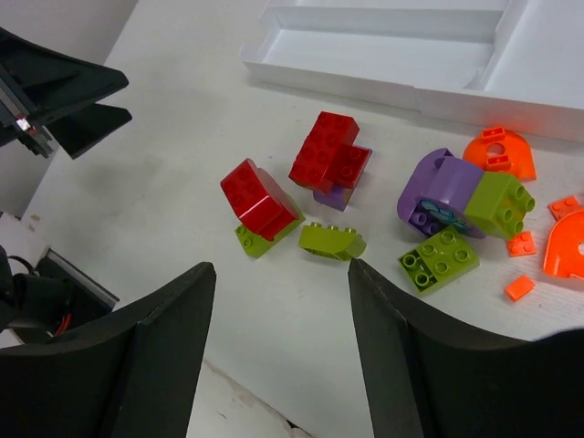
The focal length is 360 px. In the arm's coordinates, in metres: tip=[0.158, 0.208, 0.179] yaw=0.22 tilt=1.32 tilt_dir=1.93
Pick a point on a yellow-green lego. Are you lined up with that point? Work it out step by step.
Yellow-green lego: at (497, 207)
Where the gripper would land if lowered vertically: (385, 320)
Error right in the picture ≈ 0.090 m
Error up in the picture ≈ 0.051 m
Picture right, in the arm's axes = (cos(yaw), sin(yaw)) = (cos(0.22), sin(0.22)) = (0.976, 0.218)
Picture up, in the arm's axes = (-sin(yaw), cos(yaw)) = (-0.218, 0.976)
Move = error right × picture right + error up × picture up = 0.090 × (0.976, 0.218) + 0.051 × (-0.218, 0.976) = (0.077, 0.069) m
Goal = tip + move = (0.158, 0.208) + (0.077, 0.069) = (0.235, 0.277) m
Distance to move = √(0.077² + 0.069²) = 0.103 m
Lined up (within 0.02 m)? 0.103 ≥ 0.02, so no
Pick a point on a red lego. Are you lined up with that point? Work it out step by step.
Red lego: at (317, 166)
Where the gripper would land if lowered vertically: (385, 320)
Error right in the picture ≈ -0.026 m
Error up in the picture ≈ 0.113 m
Picture right, in the arm's axes = (cos(yaw), sin(yaw)) = (cos(0.22), sin(0.22)) = (0.976, 0.218)
Picture up, in the arm's axes = (-sin(yaw), cos(yaw)) = (-0.218, 0.976)
Move = error right × picture right + error up × picture up = -0.026 × (0.976, 0.218) + 0.113 × (-0.218, 0.976) = (-0.050, 0.105) m
Goal = tip + move = (0.158, 0.208) + (-0.050, 0.105) = (0.108, 0.313) m
Distance to move = √((-0.050)² + 0.105²) = 0.116 m
Lined up (within 0.02 m)? 0.116 ≥ 0.02, so no
